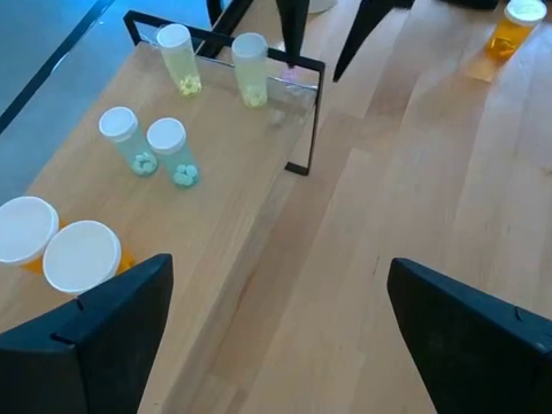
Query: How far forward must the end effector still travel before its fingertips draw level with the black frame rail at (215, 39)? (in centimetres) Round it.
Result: 28 cm ahead.
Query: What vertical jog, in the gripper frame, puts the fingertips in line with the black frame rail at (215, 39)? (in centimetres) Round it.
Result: You'd move 9 cm up.
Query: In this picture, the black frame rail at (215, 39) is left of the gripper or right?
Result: left
